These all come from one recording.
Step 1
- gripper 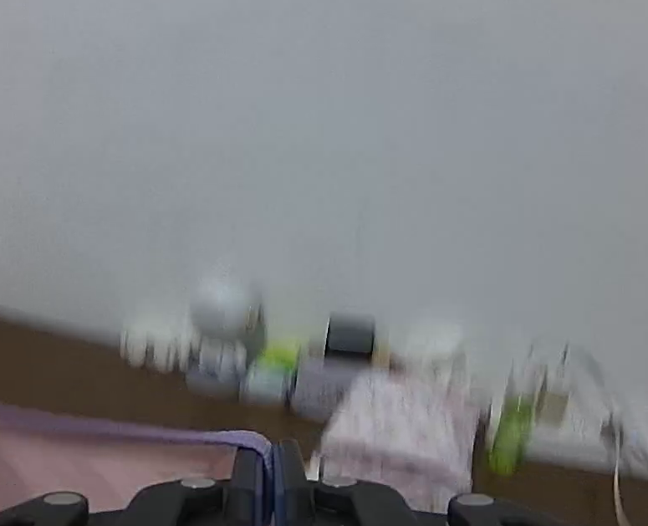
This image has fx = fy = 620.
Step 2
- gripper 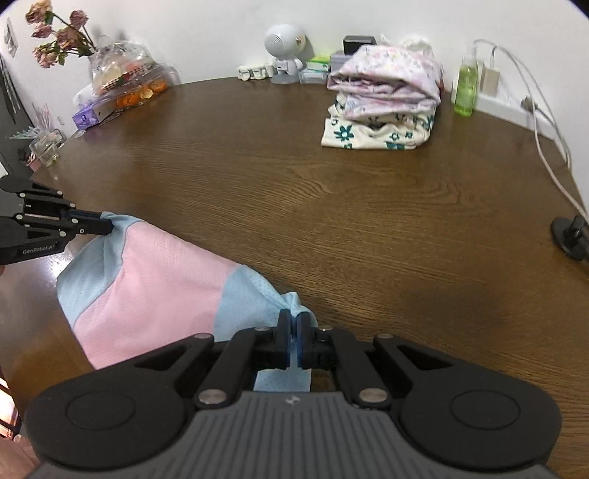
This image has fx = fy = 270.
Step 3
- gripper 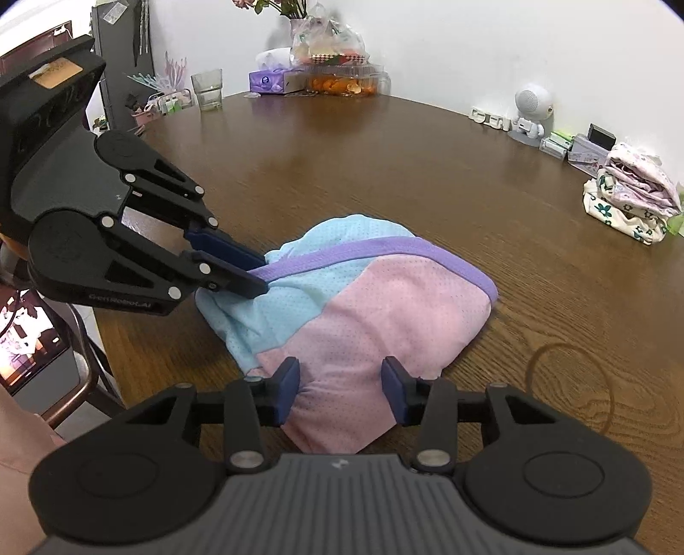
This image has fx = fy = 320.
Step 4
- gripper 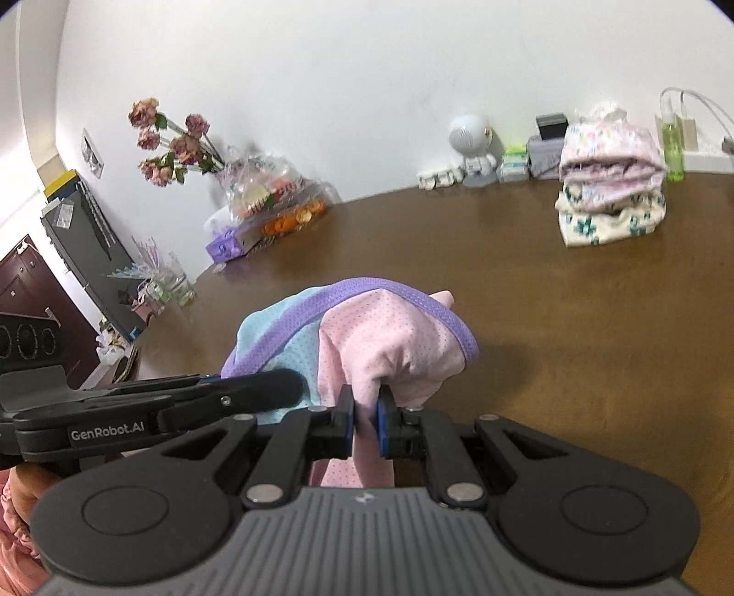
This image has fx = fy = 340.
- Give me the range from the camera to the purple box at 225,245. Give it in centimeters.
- 81.8 centimetres
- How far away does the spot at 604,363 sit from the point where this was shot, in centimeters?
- 19.7 centimetres
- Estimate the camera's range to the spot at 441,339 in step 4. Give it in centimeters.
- 14.5 centimetres
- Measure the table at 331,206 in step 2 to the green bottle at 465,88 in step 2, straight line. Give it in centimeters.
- 30.1 centimetres
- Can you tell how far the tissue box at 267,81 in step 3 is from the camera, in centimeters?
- 69.6 centimetres
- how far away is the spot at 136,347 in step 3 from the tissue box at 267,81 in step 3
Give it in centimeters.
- 78.8 centimetres
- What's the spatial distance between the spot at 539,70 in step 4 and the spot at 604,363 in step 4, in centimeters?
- 45.9 centimetres
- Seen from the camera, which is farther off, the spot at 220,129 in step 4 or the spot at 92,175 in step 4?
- The spot at 92,175 in step 4
